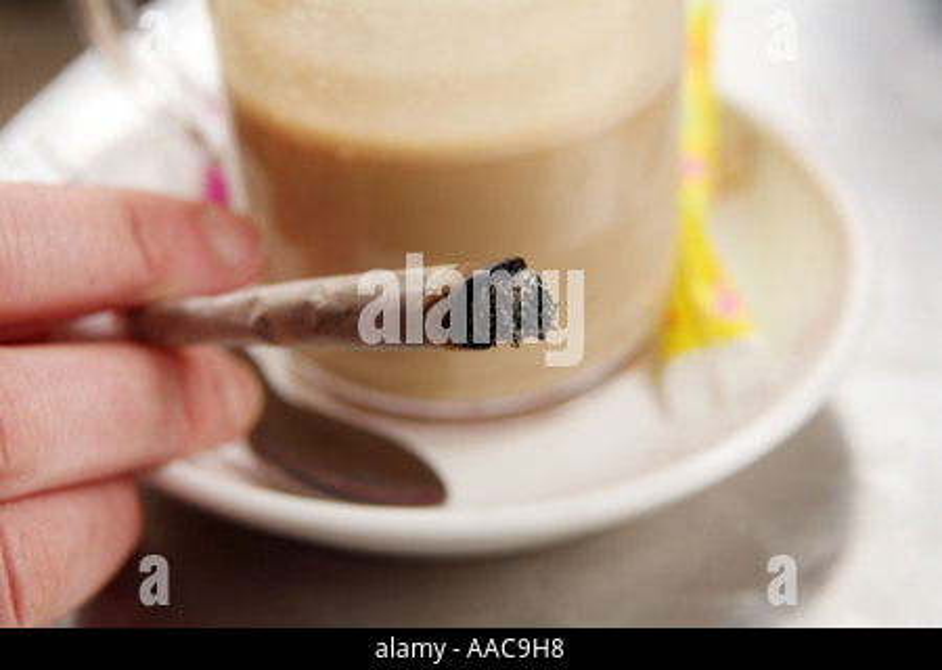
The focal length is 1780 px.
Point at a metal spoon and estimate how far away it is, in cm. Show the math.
Location: (342, 457)
Edge pixels: (258, 423), (444, 499)
Apparent size = sqrt((444 - 258)**2 + (499 - 423)**2) = 201 px
True size ~ 3.8 cm
Depth = focal length * true size / apparent size = 1780 * 3.8 / 201 = 33.7 cm
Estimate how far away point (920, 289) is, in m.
0.40
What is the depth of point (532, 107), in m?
0.30
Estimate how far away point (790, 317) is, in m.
0.37
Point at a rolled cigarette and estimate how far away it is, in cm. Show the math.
Location: (365, 313)
Edge pixels: (126, 325), (553, 300)
Apparent size = sqrt((553 - 126)**2 + (325 - 300)**2) = 428 px
True size ~ 5.9 cm
Depth = focal length * true size / apparent size = 1780 * 5.9 / 428 = 24.5 cm
